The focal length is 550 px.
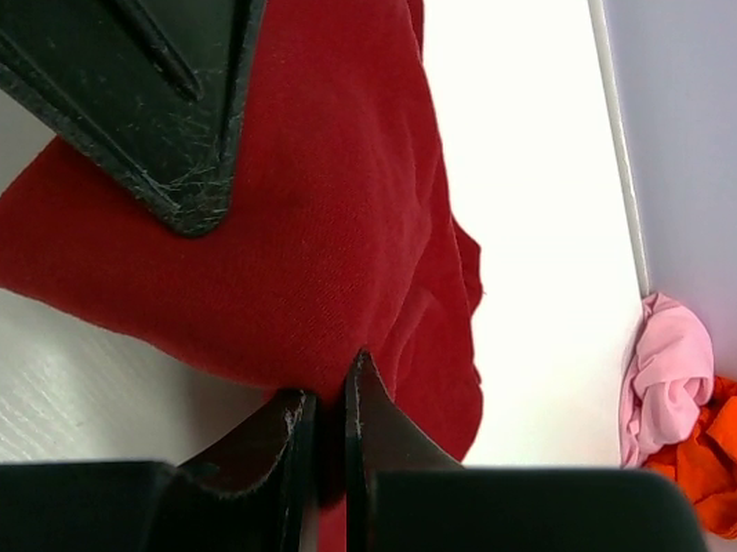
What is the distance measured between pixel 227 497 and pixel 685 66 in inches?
18.88

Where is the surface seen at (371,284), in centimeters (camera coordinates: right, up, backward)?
(0.1, -0.2, -14.9)

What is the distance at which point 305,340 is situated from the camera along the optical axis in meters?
0.126

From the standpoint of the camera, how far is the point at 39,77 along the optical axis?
0.297 feet

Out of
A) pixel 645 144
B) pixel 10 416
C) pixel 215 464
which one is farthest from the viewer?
pixel 645 144

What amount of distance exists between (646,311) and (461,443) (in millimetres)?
351

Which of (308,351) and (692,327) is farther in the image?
(692,327)

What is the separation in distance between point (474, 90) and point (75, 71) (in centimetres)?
26.5

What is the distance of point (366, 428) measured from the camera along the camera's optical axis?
90 mm

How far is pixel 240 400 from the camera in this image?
0.245 m

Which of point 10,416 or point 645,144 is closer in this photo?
point 10,416

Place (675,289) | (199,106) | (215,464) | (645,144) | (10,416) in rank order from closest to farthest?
(215,464)
(199,106)
(10,416)
(645,144)
(675,289)

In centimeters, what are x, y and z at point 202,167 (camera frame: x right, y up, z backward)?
(-3.7, 2.4, -12.2)

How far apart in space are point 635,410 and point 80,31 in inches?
22.48

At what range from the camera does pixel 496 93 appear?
33.8 centimetres

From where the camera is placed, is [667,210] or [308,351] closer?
[308,351]

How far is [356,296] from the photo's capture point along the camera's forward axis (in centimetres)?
14.0

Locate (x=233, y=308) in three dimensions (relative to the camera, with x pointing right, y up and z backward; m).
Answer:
(-0.031, -0.008, -0.125)

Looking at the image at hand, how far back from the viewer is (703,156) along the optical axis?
445 mm

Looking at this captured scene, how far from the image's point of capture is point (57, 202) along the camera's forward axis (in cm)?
12.5

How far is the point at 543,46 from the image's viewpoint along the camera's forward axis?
36.5 cm

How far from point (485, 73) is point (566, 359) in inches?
9.49
